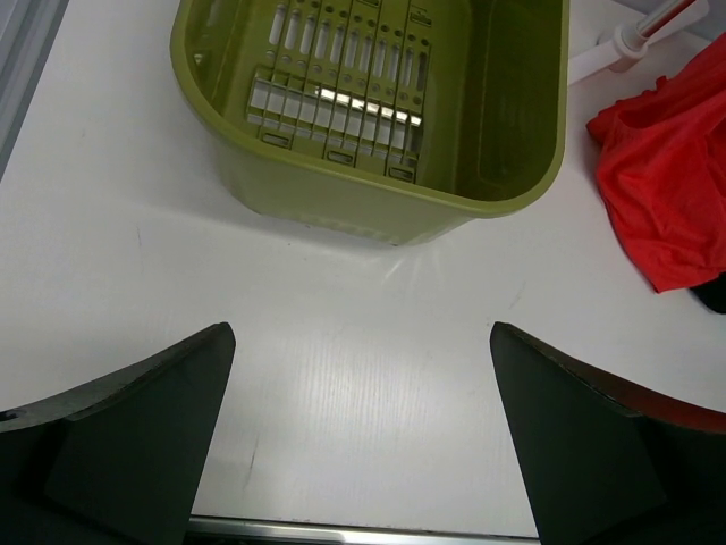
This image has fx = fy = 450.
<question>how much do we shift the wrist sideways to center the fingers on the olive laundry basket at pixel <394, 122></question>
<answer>3.1 cm right</answer>
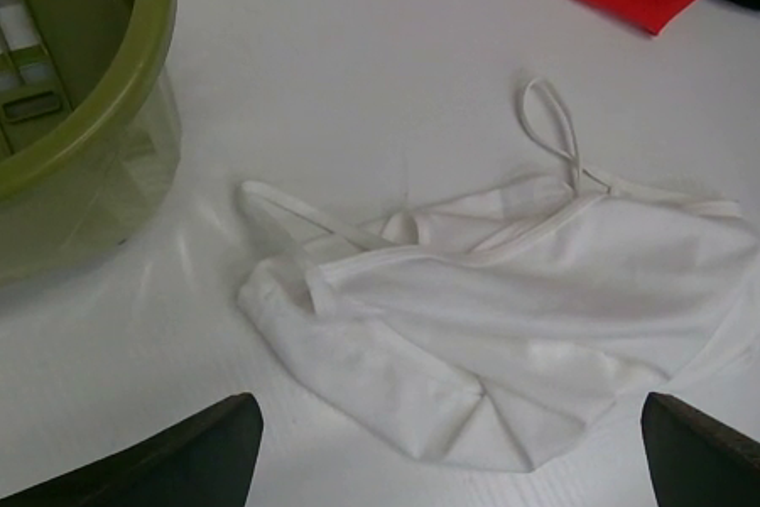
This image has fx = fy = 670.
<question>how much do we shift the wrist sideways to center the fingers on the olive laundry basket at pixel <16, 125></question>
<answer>20.6 cm left</answer>
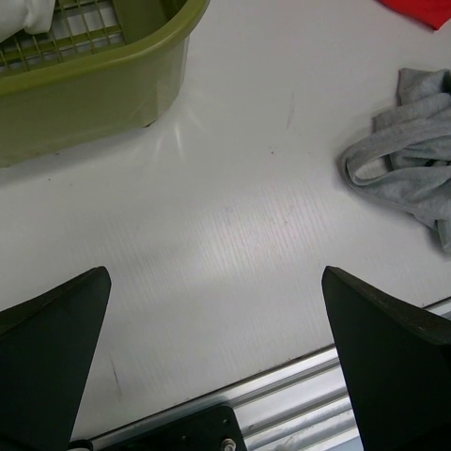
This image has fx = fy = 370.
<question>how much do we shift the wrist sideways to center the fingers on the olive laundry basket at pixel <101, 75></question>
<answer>6.5 cm left</answer>
